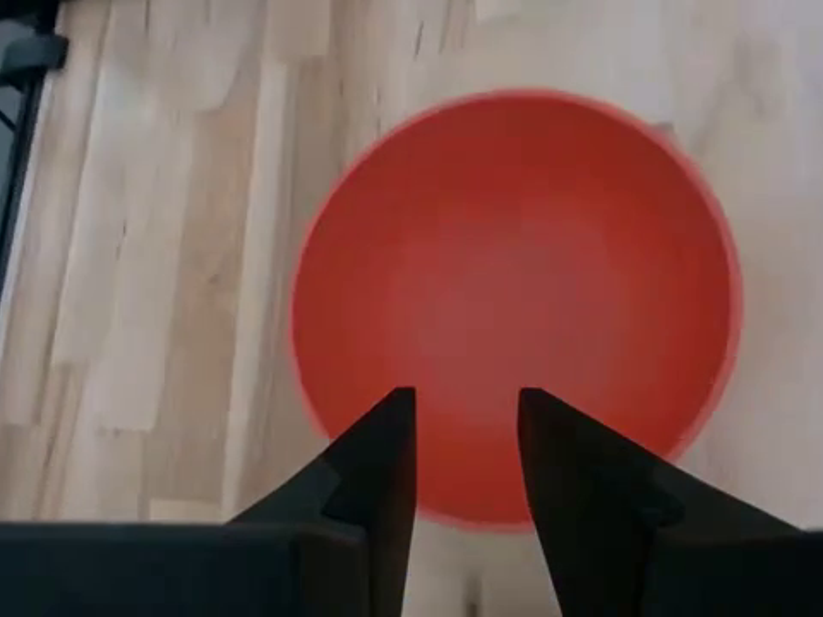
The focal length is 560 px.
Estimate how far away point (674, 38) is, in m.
0.260
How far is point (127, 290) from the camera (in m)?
0.328
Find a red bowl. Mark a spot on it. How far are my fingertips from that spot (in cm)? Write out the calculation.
Where the fingertips would meet: pixel (467, 408), depth ≈ 10.9 cm
Red bowl: pixel (515, 293), depth ≈ 24.4 cm
Forward = object depth − fingertip depth = 24.4 − 10.9 = 13.5 cm
Right of the fingertips ≈ 3.4 cm
Down from the fingertips ≈ -2.7 cm
Straight-line distance = √(forward² + right² + down²) = √(13.5² + 3.4² + (-2.7)²) = 14.2 cm
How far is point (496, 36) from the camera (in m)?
0.290
